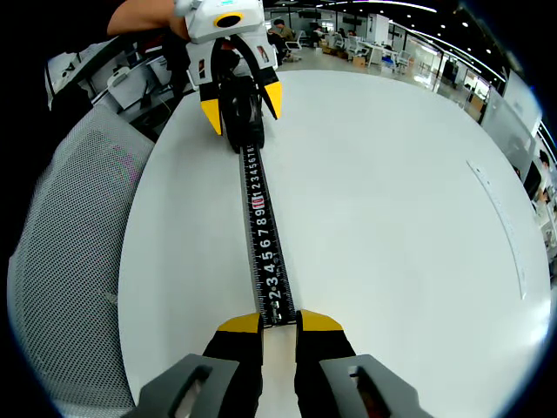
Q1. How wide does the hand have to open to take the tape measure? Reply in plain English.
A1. Best guess: 0.9 inches.

